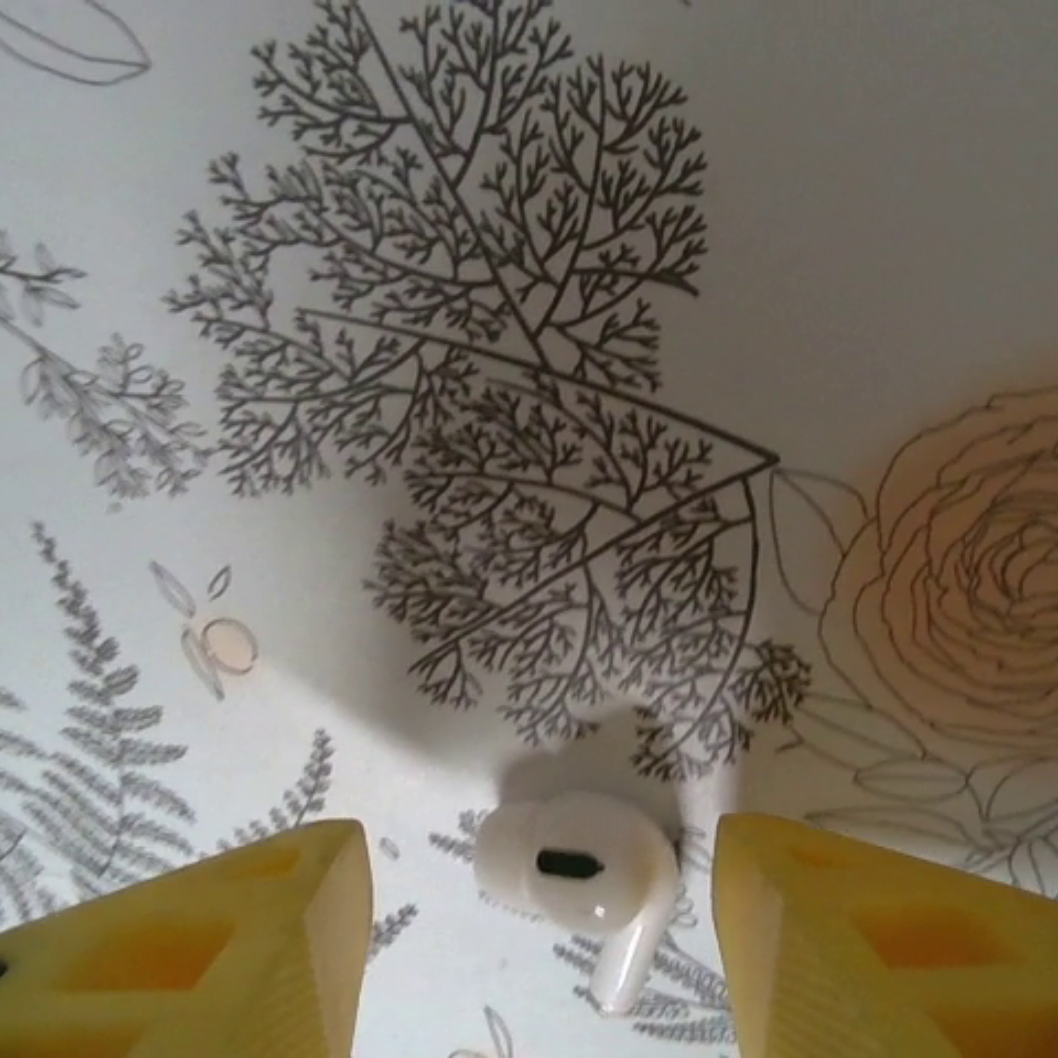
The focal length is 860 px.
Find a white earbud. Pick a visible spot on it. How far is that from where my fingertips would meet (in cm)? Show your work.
Where the fingertips would meet: at (541, 856), depth: about 9.3 cm
White earbud: at (580, 860), depth: about 9.4 cm
Forward = object depth - fingertip depth = 9.4 - 9.3 = 0.1 cm
Right of the fingertips: about 0.4 cm
Down from the fingertips: about 0.1 cm
Distance = sqrt(forward^2 + right^2 + down^2) = sqrt(0.1^2 + 0.4^2 + 0.1^2) = 0.4 cm
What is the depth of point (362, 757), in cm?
10.8
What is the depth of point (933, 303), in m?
0.076
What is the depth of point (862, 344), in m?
0.078
